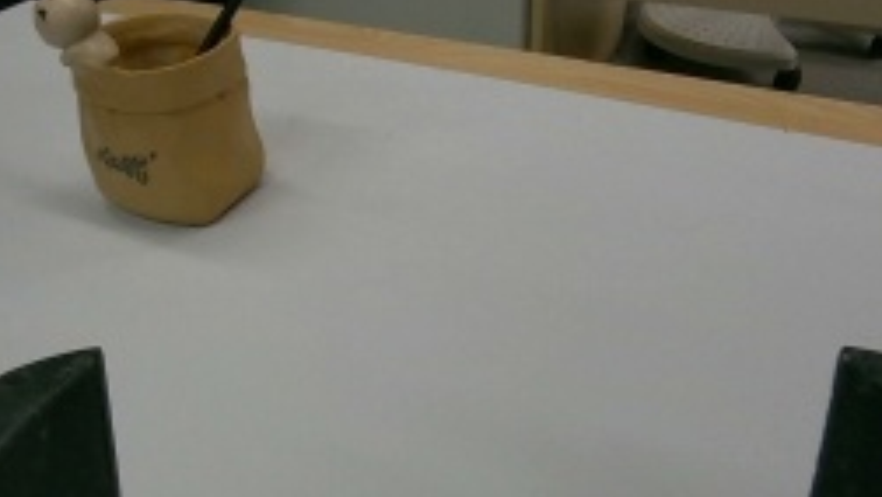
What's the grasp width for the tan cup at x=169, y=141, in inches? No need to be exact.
It's about 3 in across.
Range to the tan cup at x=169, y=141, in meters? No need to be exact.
0.33 m or so.
